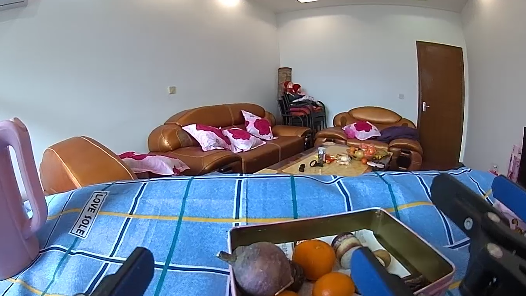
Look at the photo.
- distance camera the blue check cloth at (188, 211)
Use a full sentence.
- The distance from the camera to the blue check cloth at (188, 211) is 32.2 cm.
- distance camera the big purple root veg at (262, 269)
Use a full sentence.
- The distance from the camera to the big purple root veg at (262, 269) is 17.3 cm.
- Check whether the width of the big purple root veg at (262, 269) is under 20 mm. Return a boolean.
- False
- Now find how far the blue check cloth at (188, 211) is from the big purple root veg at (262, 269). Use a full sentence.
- The distance of the big purple root veg at (262, 269) from the blue check cloth at (188, 211) is about 17.9 cm.
